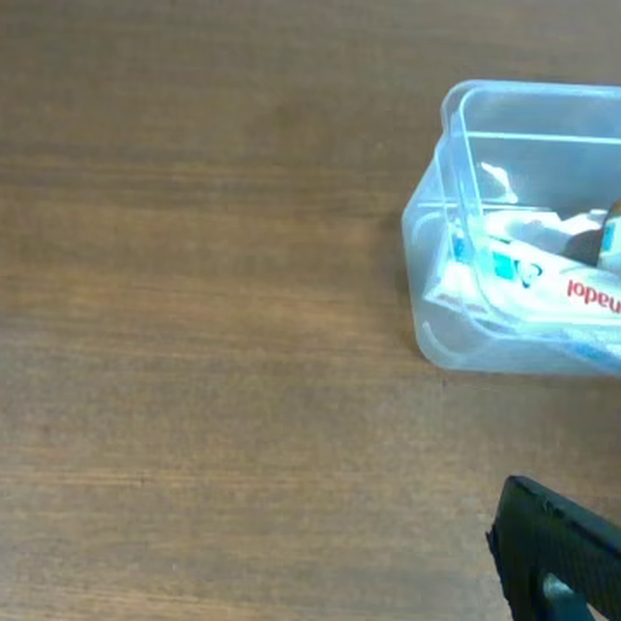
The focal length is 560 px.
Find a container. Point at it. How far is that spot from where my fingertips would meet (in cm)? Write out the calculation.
Where the fingertips would meet: at (224, 510), depth ≈ 9.5 cm
Container: at (551, 149), depth ≈ 31.9 cm
Ahead = object depth - fingertip depth = 31.9 - 9.5 = 22.4 cm
Right of the fingertips ≈ 18.5 cm
Down from the fingertips ≈ -12.7 cm
Straight-line distance = sqrt(ahead^2 + right^2 + down^2) = sqrt(22.4^2 + 18.5^2 + (-12.7)^2) = 31.7 cm
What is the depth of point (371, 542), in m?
0.287
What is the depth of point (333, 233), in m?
0.355
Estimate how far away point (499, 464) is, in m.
0.307
